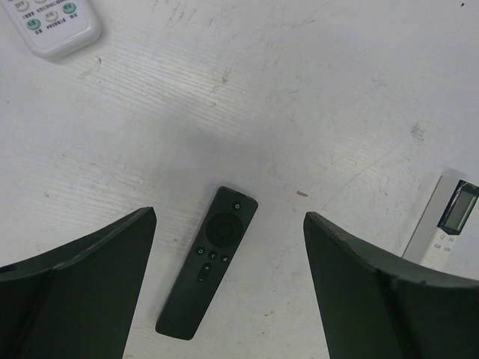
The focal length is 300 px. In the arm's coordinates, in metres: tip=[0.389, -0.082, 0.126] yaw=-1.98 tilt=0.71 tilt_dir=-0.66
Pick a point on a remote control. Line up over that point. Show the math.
Remote control: at (232, 211)
Spot straight below the gripper: (207, 177)
Offset right in the image: about 0.021 m
Offset up in the image: about -0.028 m
Image right, in the arm's axes = (cos(yaw), sin(yaw)) = (cos(-1.98), sin(-1.98)) = (-0.398, -0.917)
Image up, in the arm's axes = (-sin(yaw), cos(yaw)) = (0.917, -0.398)
Move = offset right * image right + offset up * image up = 0.021 * (-0.398, -0.917) + (-0.028) * (0.917, -0.398) = (-0.034, -0.008) m
New position = tip + move = (0.389, -0.082) + (-0.034, -0.008) = (0.355, -0.090) m
Distance to move = sqrt((-0.034)^2 + (-0.008)^2) = 0.035 m
Lined up before moving (within 0.02 m)? 0.035 >= 0.02, so no
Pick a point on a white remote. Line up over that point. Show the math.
White remote: at (55, 28)
Spot straight below the gripper: (207, 177)
Offset right in the image: about -0.102 m
Offset up in the image: about 0.109 m
Image right, in the arm's axes = (cos(yaw), sin(yaw)) = (cos(-1.98), sin(-1.98)) = (-0.398, -0.917)
Image up, in the arm's axes = (-sin(yaw), cos(yaw)) = (0.917, -0.398)
Move = offset right * image right + offset up * image up = -0.102 * (-0.398, -0.917) + 0.109 * (0.917, -0.398) = (0.141, 0.050) m
New position = tip + move = (0.389, -0.082) + (0.141, 0.050) = (0.530, -0.032) m
Distance to move = sqrt(0.141^2 + 0.050^2) = 0.150 m
Lined up before moving (within 0.02 m)? 0.150 >= 0.02, so no
